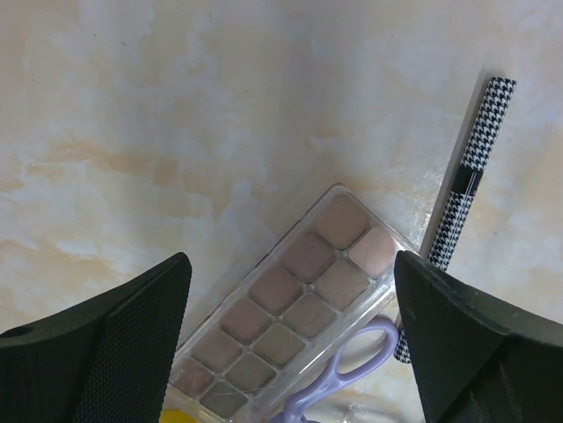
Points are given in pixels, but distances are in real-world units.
The estimated distance from the spot at pixel <175, 226> to the spot at pixel <373, 315> is 3.9 in.
From the spot at pixel <308, 315> to the spot at pixel <240, 257> it is 1.6 in.
Out of the spot at pixel <373, 315> and the spot at pixel <92, 317>, the one further from the camera is the spot at pixel <373, 315>.
Of the spot at pixel <175, 226> and the spot at pixel <431, 305>, the one farther from the camera is the spot at pixel <175, 226>.
From the camera's viewpoint, the farther of the spot at pixel <56, 369> and the spot at pixel <308, 315> is the spot at pixel <308, 315>.
By my estimate, the spot at pixel <240, 257> is 6.6 in from the camera.
